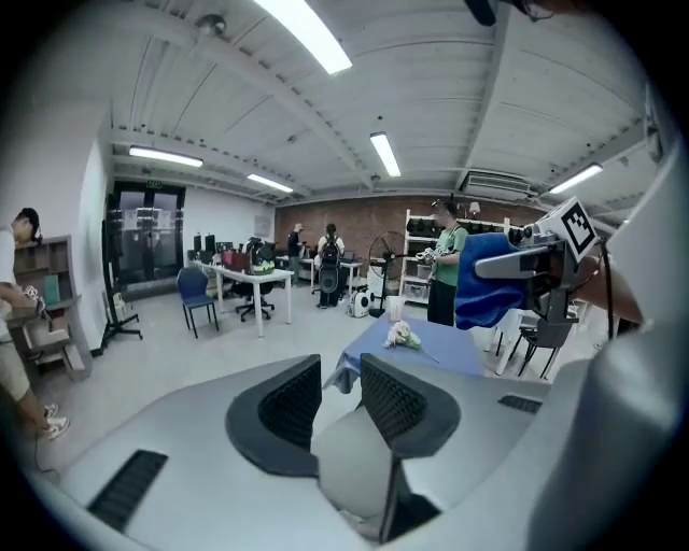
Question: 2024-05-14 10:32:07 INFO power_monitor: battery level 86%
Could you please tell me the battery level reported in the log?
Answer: The battery level reported is 86%.

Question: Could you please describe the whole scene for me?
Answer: This is a large indoor workspace with white ceiling beams, bright strip lights and a brick wall at the back. Several people are standing around the room, among desks, chairs, shelves and a fan. In the foreground are the dark jaws of a gripper, with a blue-covered table holding flowers just beyond.

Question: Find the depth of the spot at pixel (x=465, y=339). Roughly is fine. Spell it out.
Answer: Seventy-eight centimetres.

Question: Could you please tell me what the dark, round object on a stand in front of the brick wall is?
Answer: A standing fan

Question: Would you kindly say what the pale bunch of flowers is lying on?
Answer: A table with a blue cover

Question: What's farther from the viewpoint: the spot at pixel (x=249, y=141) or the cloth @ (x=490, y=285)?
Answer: The spot at pixel (x=249, y=141).

